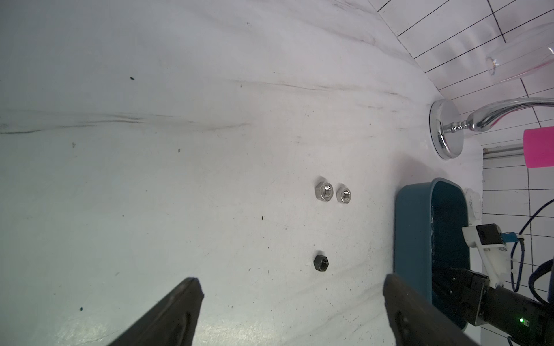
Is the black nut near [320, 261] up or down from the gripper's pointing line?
Down.
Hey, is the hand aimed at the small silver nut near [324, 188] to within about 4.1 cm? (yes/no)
No.
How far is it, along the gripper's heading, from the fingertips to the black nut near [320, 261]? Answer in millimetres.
120 mm.
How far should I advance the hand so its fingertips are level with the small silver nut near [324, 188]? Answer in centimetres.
18.1 cm.
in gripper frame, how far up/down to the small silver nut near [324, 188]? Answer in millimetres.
Down 58 mm.
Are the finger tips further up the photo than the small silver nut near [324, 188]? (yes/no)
No.
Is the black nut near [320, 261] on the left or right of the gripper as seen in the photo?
Right.
